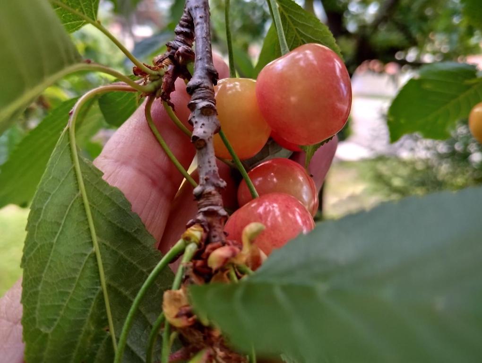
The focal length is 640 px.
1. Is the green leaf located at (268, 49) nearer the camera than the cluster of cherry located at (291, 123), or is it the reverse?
The cluster of cherry.
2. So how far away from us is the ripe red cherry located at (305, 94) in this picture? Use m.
Roughly 0.138 metres.
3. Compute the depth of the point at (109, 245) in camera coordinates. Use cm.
Roughly 14.4 centimetres.
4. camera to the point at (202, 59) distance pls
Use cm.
Roughly 14.5 centimetres.
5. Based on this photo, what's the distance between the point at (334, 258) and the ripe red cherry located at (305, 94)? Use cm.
Roughly 4.8 centimetres.
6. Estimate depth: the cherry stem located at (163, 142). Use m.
Roughly 0.158 metres.
